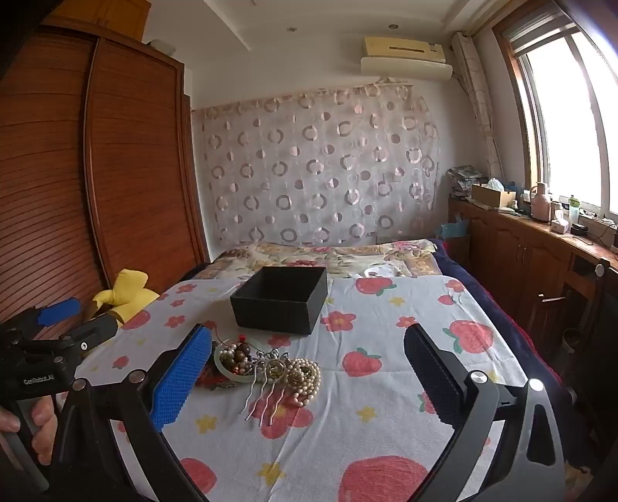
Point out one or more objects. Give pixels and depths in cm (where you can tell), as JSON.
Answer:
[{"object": "silver hair comb", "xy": [264, 372], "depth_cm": 25.3}, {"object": "pearl strand", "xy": [307, 377]}]

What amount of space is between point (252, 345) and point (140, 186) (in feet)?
3.452

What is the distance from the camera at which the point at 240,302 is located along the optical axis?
350 mm

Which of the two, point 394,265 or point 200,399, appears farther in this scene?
point 394,265

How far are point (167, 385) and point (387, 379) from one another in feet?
0.805

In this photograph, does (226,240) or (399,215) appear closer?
(399,215)

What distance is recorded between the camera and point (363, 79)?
1696 millimetres

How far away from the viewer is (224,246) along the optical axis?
2.425 m

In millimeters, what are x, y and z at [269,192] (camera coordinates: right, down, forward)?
(-370, -648, 2181)

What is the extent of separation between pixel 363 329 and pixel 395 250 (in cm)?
112.1

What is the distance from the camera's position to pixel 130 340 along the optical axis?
334 mm

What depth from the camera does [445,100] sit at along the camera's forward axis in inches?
63.89

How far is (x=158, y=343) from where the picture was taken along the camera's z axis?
0.329 meters

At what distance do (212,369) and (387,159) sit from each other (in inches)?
84.20

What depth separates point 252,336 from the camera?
1.138 feet

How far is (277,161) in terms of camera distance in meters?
2.067

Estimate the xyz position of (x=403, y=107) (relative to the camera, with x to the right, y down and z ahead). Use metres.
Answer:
(0.877, -1.396, 1.727)

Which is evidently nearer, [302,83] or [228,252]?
[228,252]
